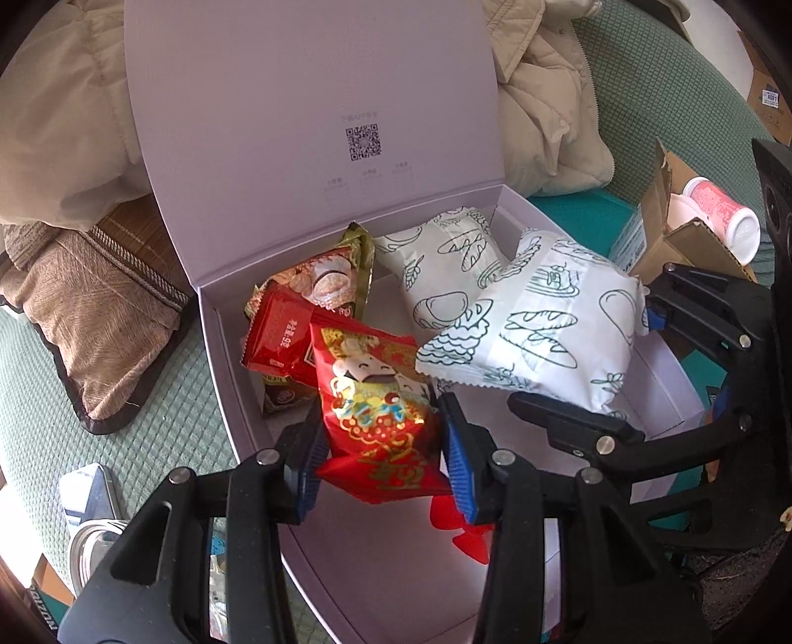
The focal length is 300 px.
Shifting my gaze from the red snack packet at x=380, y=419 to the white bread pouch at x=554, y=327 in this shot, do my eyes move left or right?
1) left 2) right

2

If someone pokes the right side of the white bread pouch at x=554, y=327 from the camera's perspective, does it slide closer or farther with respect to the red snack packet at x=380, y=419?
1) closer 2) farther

1

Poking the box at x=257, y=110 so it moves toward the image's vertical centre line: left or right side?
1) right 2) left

2

